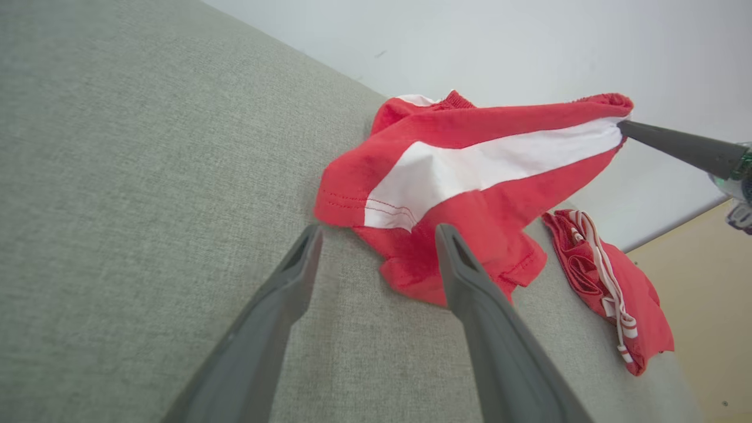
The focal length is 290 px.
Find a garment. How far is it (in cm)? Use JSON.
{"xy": [497, 162], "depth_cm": 21.1}
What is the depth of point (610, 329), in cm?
29.8
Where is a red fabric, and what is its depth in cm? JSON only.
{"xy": [471, 122], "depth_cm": 20.1}
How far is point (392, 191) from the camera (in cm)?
16.0
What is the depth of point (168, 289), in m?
0.114
